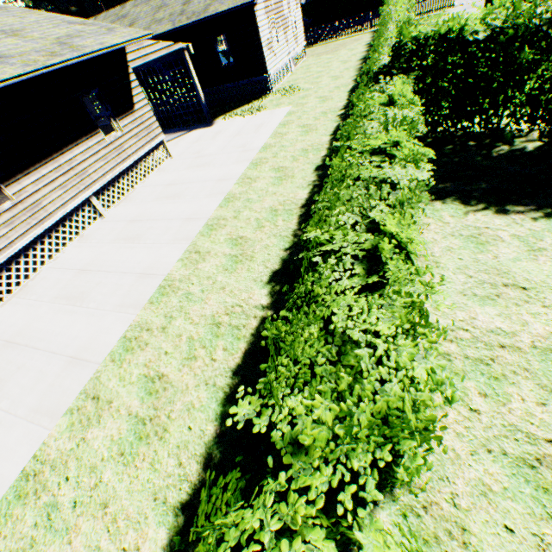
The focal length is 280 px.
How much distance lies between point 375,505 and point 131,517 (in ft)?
10.4

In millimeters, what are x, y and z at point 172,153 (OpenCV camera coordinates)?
(-5362, -6350, 14359)

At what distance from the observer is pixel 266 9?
16.7m

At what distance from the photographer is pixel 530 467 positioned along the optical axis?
309 centimetres

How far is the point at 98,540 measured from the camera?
3582mm

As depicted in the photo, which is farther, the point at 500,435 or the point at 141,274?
the point at 141,274

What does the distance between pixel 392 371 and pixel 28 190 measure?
434 inches

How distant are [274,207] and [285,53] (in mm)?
18355

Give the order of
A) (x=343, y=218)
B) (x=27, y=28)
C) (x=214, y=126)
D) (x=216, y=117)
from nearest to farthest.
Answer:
(x=343, y=218) < (x=27, y=28) < (x=214, y=126) < (x=216, y=117)

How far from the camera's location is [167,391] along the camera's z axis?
484 centimetres

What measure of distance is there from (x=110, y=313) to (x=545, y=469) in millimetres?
7946

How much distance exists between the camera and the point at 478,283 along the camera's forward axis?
484 centimetres

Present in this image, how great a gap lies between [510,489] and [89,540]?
515 cm

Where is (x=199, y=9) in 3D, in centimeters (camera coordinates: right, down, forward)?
(-441, -1539, 1596)

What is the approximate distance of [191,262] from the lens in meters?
7.32

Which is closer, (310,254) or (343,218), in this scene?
(310,254)

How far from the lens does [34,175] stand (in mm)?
8500

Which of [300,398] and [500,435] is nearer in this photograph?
[300,398]

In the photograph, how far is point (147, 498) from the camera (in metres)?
3.78

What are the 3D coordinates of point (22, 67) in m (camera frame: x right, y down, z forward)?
(-6.72, -5.53, 7.32)

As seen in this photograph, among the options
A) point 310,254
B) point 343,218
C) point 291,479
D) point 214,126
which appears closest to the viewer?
point 291,479

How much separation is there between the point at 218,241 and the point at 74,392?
4583 mm

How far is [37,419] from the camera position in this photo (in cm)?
508
